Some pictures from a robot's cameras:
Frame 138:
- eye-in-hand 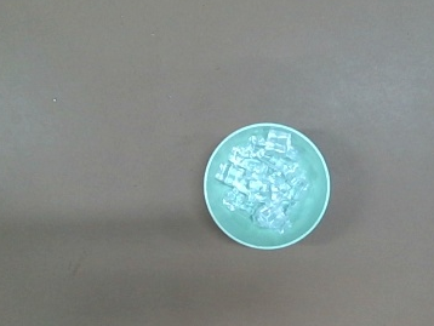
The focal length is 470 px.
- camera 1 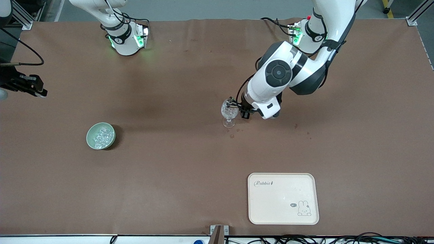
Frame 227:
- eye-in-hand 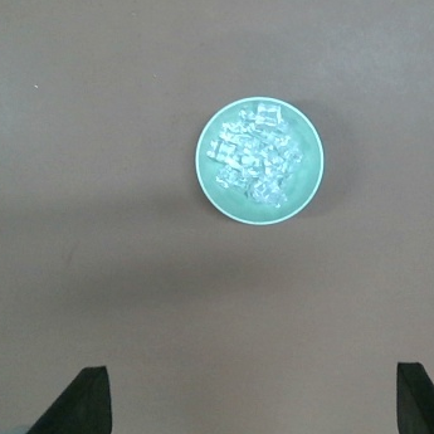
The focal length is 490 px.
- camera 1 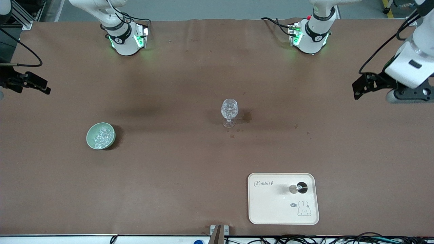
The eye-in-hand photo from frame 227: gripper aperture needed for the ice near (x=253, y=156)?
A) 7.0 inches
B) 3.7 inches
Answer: B)
